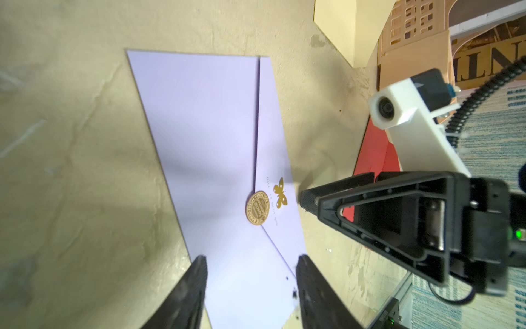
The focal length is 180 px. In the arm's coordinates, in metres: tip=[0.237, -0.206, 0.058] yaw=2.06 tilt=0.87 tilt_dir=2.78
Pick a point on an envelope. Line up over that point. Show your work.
Envelope: at (209, 97)
Where the gripper would land: (214, 241)
Offset right in the picture ≈ -0.007 m
Offset up in the picture ≈ 0.091 m
Picture right, in the arm's axes = (cos(yaw), sin(yaw)) = (cos(2.06), sin(2.06)) = (-0.470, 0.883)
Picture up, in the arm's axes = (-sin(yaw), cos(yaw)) = (-0.883, -0.470)
Move = offset right * picture right + offset up * picture up = -0.007 * (-0.470, 0.883) + 0.091 * (-0.883, -0.470) = (-0.077, -0.049) m
New position = tip + move = (0.237, -0.206) + (-0.077, -0.049) = (0.160, -0.255) m
Distance to move = sqrt((-0.077)^2 + (-0.049)^2) = 0.091 m
Lined up already (within 0.02 m)? 0.091 >= 0.02, so no
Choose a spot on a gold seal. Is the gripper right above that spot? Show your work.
Gold seal: at (258, 204)
Where the gripper would land: (214, 241)
Offset right in the picture ≈ 0.039 m
Offset up in the picture ≈ 0.019 m
Picture right, in the arm's axes = (cos(yaw), sin(yaw)) = (cos(2.06), sin(2.06)) = (-0.470, 0.883)
Picture up, in the arm's axes = (-sin(yaw), cos(yaw)) = (-0.883, -0.470)
Move = offset right * picture right + offset up * picture up = 0.039 * (-0.470, 0.883) + 0.019 * (-0.883, -0.470) = (-0.035, 0.026) m
New position = tip + move = (0.237, -0.206) + (-0.035, 0.026) = (0.202, -0.180) m
Distance to move = sqrt((-0.035)^2 + 0.026^2) = 0.044 m
Lined up (within 0.02 m)? 0.044 >= 0.02, so no
